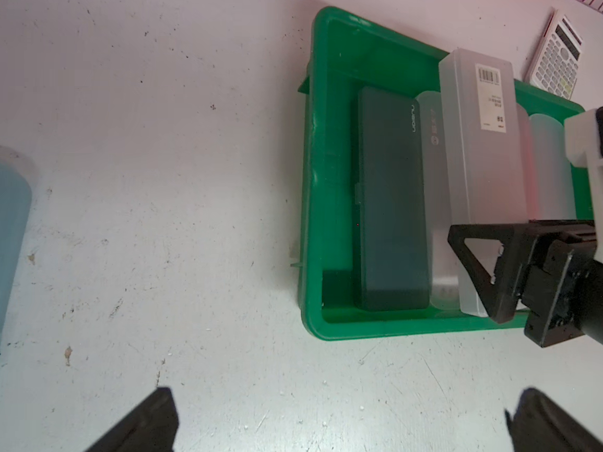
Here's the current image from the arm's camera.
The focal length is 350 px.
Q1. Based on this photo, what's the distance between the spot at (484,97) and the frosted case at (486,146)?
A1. 0.04 m

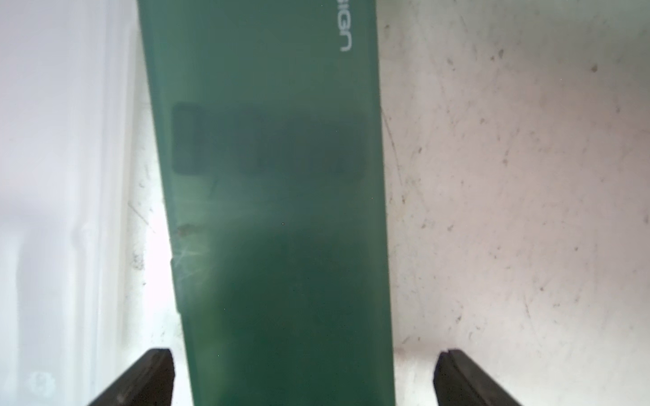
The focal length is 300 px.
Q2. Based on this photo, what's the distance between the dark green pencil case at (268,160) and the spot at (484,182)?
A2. 0.08 m

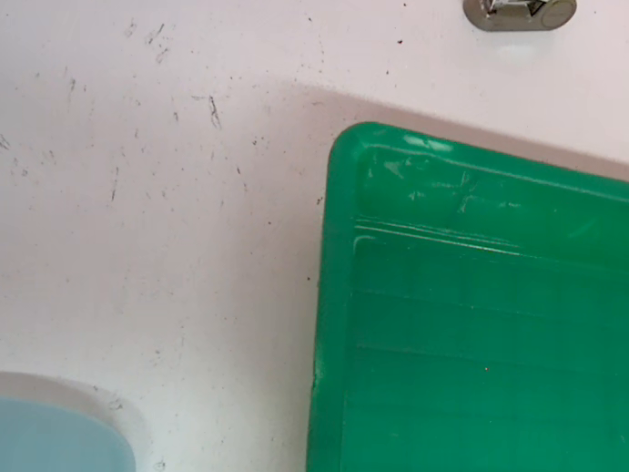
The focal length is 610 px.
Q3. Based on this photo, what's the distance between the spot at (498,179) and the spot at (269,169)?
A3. 0.11 m

